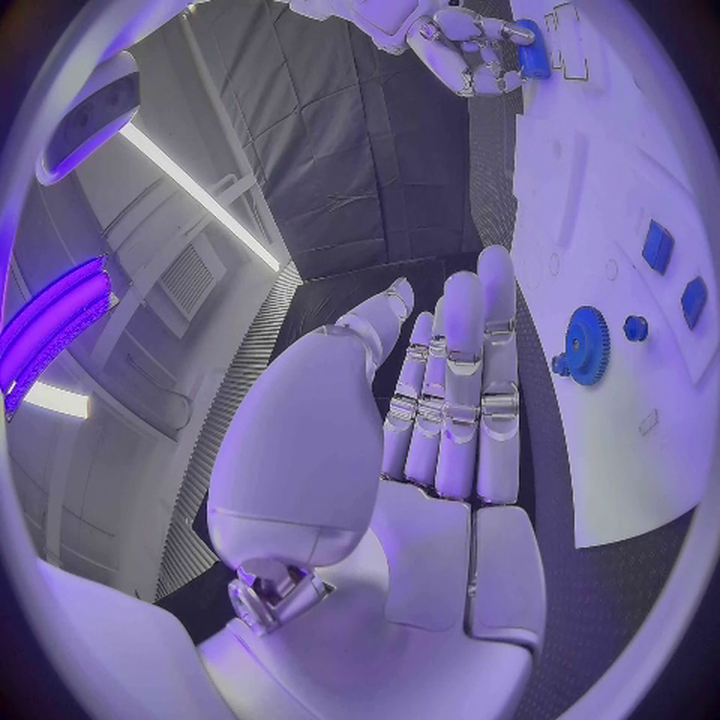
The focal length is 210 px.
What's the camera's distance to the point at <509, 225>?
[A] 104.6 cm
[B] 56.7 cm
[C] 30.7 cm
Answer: C
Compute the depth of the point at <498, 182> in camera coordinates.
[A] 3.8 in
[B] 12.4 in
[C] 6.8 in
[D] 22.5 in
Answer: B
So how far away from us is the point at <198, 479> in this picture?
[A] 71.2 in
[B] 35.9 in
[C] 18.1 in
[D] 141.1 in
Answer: B
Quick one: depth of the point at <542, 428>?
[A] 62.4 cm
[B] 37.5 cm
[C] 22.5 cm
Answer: C
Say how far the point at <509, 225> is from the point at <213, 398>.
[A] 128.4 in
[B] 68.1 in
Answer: B
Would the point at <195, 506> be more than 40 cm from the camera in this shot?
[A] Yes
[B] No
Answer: A
